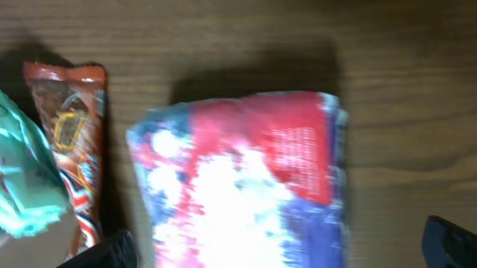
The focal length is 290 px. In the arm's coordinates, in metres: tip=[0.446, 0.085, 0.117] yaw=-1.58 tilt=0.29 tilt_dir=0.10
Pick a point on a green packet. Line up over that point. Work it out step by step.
Green packet: at (30, 198)
Going straight down, the gripper lands at: (275, 188)
Error right in the picture ≈ -0.163 m
Error up in the picture ≈ -0.014 m
Picture right, in the arm's axes = (cos(yaw), sin(yaw)) = (cos(-1.58), sin(-1.58)) = (-0.009, -1.000)
Picture up, in the arm's axes = (-sin(yaw), cos(yaw)) = (1.000, -0.009)
Move = error right × picture right + error up × picture up = -0.163 × (-0.009, -1.000) + (-0.014) × (1.000, -0.009) = (-0.013, 0.163) m
Goal = tip + move = (0.446, 0.085) + (-0.013, 0.163) = (0.433, 0.248) m
Distance to move = √((-0.013)² + 0.163²) = 0.164 m
Lined up already (within 0.02 m)? 0.164 ≥ 0.02, so no
